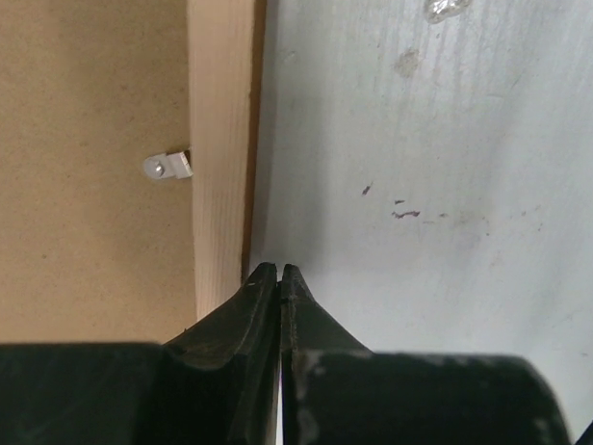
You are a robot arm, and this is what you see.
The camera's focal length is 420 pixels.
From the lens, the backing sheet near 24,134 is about 5.0 inches away.
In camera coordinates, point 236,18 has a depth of 4.0 inches.
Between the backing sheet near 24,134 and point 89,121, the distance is 0.9 inches.
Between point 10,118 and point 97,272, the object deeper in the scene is point 97,272.
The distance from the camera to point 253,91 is 4.5 inches.
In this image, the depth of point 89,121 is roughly 4.9 inches.
